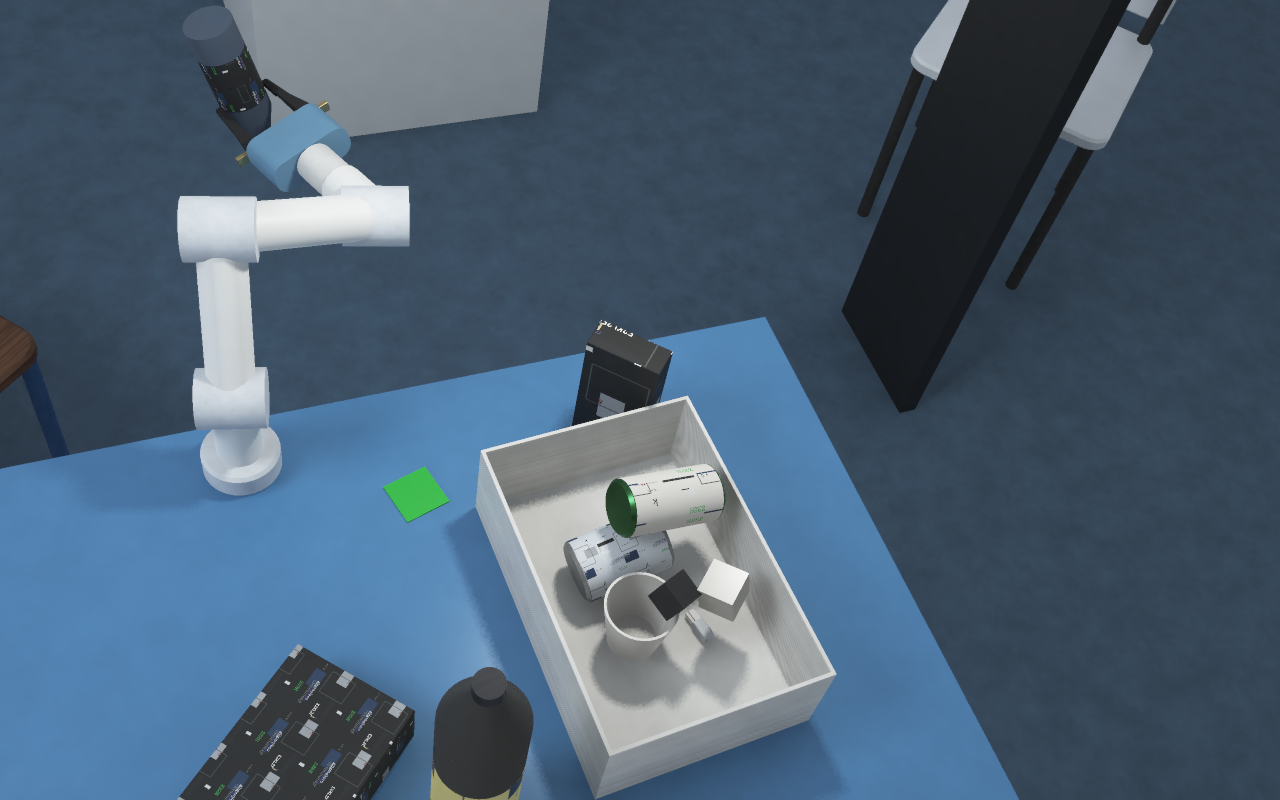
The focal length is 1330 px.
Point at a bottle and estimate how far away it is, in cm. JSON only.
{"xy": [228, 67], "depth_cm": 158.7}
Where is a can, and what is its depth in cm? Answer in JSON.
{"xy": [614, 558], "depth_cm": 148.8}
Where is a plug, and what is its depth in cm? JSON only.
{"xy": [699, 626], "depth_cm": 152.3}
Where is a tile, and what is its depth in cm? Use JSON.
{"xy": [416, 494], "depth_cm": 158.8}
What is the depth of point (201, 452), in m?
1.544
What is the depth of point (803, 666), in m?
1.458
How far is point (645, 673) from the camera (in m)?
1.493
